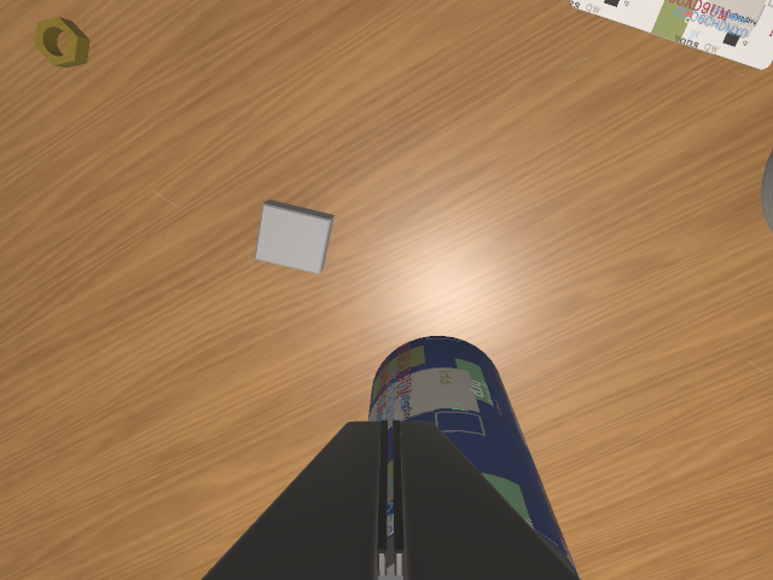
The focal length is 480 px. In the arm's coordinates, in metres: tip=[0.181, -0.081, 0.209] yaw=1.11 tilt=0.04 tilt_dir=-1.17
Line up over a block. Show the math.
Block: at (294, 236)
Where the gripper would land: (397, 257)
Error right in the image: about -0.045 m
Error up in the image: about 0.012 m
Image right, in the arm's axes = (cos(yaw), sin(yaw)) = (cos(1.11), sin(1.11)) = (0.445, 0.896)
Image up, in the arm's axes = (-sin(yaw), cos(yaw)) = (-0.896, 0.445)
Move = error right * image right + error up * image up = -0.045 * (0.445, 0.896) + 0.012 * (-0.896, 0.445) = (-0.031, -0.035) m
Target = tip + move = (0.181, -0.081) + (-0.031, -0.035) = (0.150, -0.116) m
Length of the move = sqrt((-0.031)^2 + (-0.035)^2) = 0.047 m
Lined up before moving (within 0.02 m)? 0.047 >= 0.02, so no
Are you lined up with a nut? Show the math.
Nut: at (50, 44)
Where the gripper would land: (397, 257)
Error right in the image: about -0.142 m
Error up in the image: about 0.090 m
Image right, in the arm's axes = (cos(yaw), sin(yaw)) = (cos(1.11), sin(1.11)) = (0.445, 0.896)
Image up, in the arm's axes = (-sin(yaw), cos(yaw)) = (-0.896, 0.445)
Move = error right * image right + error up * image up = -0.142 * (0.445, 0.896) + 0.090 * (-0.896, 0.445) = (-0.144, -0.087) m
Target = tip + move = (0.181, -0.081) + (-0.144, -0.087) = (0.037, -0.168) m
Length of the move = sqrt((-0.144)^2 + (-0.087)^2) = 0.168 m
Lined up (within 0.02 m)? 0.168 >= 0.02, so no
